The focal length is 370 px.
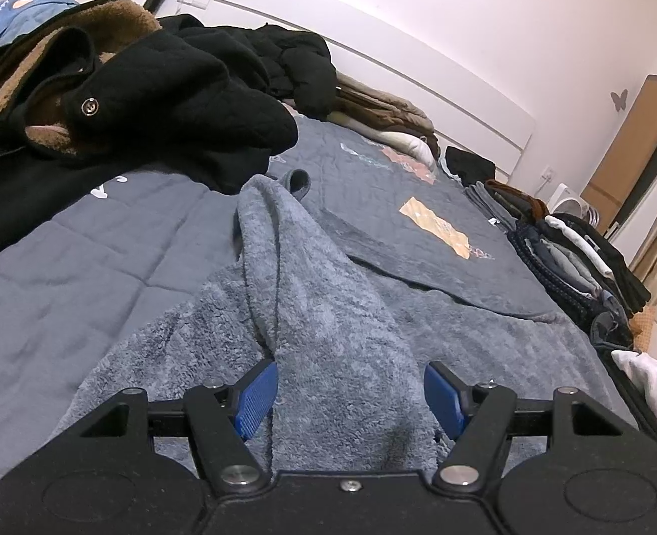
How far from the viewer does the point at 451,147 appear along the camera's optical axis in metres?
1.726

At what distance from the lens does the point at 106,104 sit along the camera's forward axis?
0.335 meters

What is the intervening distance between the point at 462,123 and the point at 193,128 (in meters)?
1.587

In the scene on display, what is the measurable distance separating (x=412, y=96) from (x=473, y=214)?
0.777 meters

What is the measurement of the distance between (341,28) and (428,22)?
16.41 inches

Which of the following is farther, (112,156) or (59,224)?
(112,156)

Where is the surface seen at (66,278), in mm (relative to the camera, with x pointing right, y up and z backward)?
(-214, -7, -251)

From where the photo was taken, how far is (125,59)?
34.0cm

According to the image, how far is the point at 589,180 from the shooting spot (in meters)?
1.846

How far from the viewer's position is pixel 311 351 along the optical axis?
0.221 m

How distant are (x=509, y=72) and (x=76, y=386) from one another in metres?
2.055

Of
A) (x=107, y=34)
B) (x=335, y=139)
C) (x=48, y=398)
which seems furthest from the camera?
(x=335, y=139)

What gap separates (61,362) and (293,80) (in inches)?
49.28

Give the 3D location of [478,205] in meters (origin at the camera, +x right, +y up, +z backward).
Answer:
(0.551, 0.233, -1.291)

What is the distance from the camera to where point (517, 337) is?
52.1cm

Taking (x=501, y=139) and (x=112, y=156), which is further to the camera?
(x=501, y=139)

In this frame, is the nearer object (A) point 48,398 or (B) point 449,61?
(A) point 48,398

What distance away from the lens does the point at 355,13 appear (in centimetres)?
140.0

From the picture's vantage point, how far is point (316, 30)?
1.426 metres

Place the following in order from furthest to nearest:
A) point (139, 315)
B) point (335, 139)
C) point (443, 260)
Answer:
point (335, 139) → point (443, 260) → point (139, 315)

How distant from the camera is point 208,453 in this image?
0.066 meters

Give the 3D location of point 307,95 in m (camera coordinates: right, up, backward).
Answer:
(-0.079, 0.596, -1.207)

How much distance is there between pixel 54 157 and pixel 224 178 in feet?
0.770
